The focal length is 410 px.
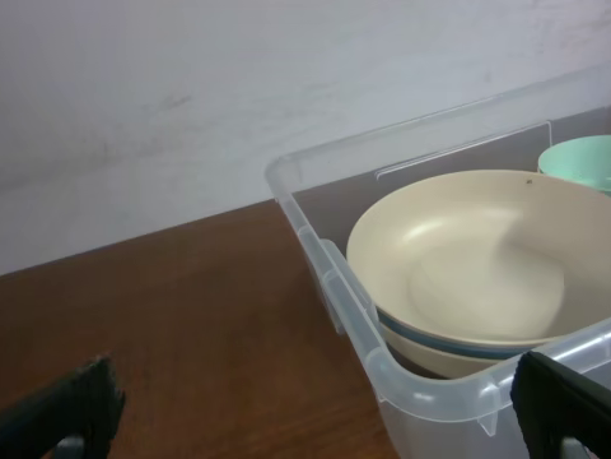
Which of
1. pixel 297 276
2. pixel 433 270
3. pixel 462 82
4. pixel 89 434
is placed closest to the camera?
pixel 89 434

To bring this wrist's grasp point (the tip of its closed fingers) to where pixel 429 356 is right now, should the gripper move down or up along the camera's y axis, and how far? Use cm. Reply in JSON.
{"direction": "down", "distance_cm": 4.2}

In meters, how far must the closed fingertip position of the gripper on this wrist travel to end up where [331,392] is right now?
0.221

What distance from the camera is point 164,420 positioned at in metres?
0.311

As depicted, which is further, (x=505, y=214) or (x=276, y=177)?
(x=505, y=214)

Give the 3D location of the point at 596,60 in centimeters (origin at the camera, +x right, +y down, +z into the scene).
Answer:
(46.2, -26.8, 63.3)

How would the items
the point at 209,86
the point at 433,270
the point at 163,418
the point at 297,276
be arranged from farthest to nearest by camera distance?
the point at 209,86, the point at 297,276, the point at 433,270, the point at 163,418

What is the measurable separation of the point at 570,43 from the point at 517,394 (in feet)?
2.332

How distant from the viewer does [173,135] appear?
1.885ft

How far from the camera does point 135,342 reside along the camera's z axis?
40.0cm

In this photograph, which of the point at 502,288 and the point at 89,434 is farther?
the point at 502,288

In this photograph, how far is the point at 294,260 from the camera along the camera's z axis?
46.4 centimetres

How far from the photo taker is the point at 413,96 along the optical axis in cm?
61.0

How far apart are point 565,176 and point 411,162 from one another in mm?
169

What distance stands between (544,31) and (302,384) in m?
0.618

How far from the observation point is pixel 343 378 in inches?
12.08

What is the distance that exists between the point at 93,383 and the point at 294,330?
0.940ft

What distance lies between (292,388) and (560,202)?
26.4 cm

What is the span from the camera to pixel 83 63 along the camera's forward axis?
1.706 ft

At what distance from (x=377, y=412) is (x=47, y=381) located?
0.985ft

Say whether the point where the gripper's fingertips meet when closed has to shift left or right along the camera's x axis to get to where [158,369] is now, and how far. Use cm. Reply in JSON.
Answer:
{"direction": "left", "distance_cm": 13.0}

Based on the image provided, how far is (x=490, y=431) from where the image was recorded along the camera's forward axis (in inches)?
5.38

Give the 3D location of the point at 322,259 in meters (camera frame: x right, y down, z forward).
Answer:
(0.009, 0.016, 0.218)

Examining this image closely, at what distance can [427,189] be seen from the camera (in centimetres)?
37.6

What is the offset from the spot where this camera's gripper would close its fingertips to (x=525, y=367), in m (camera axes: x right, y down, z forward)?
(0.046, -0.003, -0.006)

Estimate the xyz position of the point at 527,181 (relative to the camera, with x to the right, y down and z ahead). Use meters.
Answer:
(0.195, -0.042, 0.353)

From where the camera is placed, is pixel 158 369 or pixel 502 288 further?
pixel 158 369
